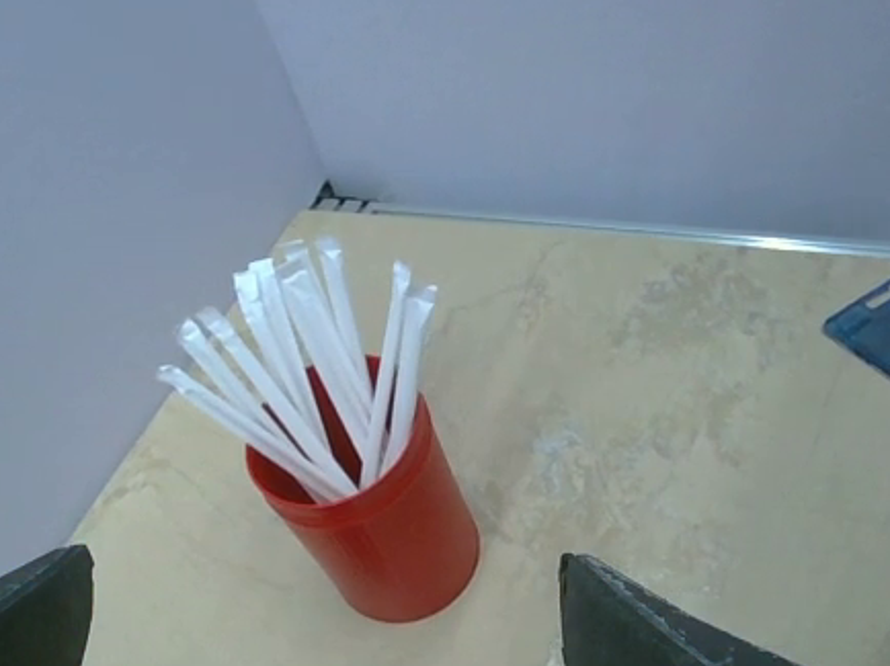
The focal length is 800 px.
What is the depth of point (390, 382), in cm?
45.6
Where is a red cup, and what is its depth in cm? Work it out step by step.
Location: (396, 546)
Opposite edges: (304, 546), (455, 484)
Span in pixels = √((455 − 304)² + (546 − 484)²) = 163 px
True span ≈ 9.8 cm
Distance = focal length × true span ÷ span in pixels = 800 × 9.8 ÷ 163 = 48.1 cm
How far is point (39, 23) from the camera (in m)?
0.562
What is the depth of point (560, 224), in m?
0.718
